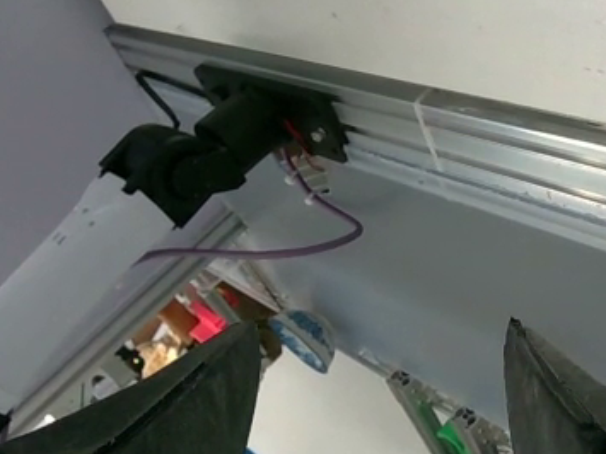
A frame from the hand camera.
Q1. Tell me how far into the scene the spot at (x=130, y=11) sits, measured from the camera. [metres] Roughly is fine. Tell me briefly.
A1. The spot at (x=130, y=11) lies at roughly 0.74 m from the camera.

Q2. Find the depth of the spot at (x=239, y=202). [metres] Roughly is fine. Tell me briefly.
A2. The depth of the spot at (x=239, y=202) is 0.94 m.

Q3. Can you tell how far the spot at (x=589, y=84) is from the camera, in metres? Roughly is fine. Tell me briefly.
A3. From the lens, the spot at (x=589, y=84) is about 0.34 m away.

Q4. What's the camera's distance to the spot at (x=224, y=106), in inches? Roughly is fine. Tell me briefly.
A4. Looking through the camera, the spot at (x=224, y=106) is about 24 in away.

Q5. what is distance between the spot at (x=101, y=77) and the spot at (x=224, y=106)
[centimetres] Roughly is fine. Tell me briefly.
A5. The real-world distance between the spot at (x=101, y=77) and the spot at (x=224, y=106) is approximately 30 cm.

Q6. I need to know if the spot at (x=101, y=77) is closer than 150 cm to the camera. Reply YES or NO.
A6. YES

